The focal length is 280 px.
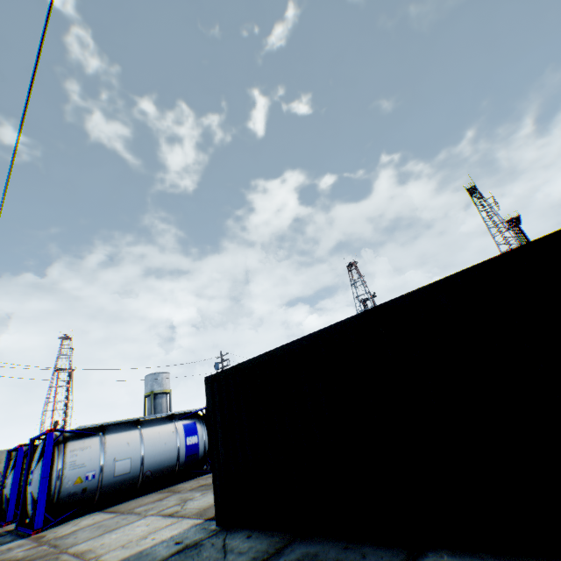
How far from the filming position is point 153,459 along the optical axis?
12.1 m

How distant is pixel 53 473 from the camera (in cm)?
975

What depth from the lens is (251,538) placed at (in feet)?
15.8

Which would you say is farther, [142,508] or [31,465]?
[31,465]

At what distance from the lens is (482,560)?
294 cm

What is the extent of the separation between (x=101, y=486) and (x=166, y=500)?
10.3ft

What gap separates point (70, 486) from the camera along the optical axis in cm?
994

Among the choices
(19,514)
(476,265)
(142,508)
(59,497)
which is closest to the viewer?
(476,265)

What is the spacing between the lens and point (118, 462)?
11.2m

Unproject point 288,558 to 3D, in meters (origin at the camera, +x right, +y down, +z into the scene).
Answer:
(0.11, 3.83, 3.86)

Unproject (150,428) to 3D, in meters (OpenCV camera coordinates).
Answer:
(-5.90, 6.69, 12.71)

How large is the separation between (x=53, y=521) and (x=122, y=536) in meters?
5.16

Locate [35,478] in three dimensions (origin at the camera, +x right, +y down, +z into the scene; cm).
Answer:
(-876, 707, 1003)

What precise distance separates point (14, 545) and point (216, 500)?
7.17 m

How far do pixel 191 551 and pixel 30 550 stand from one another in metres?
5.89

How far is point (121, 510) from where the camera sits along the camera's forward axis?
31.3ft

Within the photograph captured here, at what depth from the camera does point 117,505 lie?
10.7 m

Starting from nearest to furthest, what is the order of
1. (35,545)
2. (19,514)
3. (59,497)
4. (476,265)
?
(476,265)
(35,545)
(59,497)
(19,514)

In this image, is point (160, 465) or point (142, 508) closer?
point (142, 508)

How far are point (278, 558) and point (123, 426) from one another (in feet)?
36.1

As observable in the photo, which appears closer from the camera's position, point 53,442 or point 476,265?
point 476,265

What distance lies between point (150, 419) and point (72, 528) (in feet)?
15.8

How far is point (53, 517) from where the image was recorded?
972 centimetres
